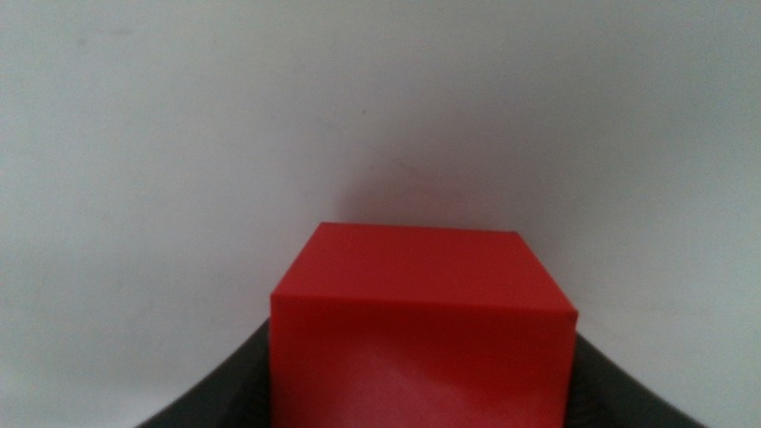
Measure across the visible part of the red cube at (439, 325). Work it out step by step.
Actual span ≈ 5.2 cm
Edge pixels: (270, 325), (574, 325)
Apparent span = 574 - 270 = 304 px
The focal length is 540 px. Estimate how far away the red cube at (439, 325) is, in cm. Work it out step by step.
Distance from the camera = focal length · actual span / apparent span = 540 · 5.2 / 304 = 9.2 cm
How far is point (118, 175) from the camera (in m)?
0.148
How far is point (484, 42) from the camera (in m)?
0.136
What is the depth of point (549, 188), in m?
0.144
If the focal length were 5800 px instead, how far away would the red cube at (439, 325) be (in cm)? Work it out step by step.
Distance from the camera = focal length · actual span / apparent span = 5800 · 5.2 / 304 = 99.2 cm
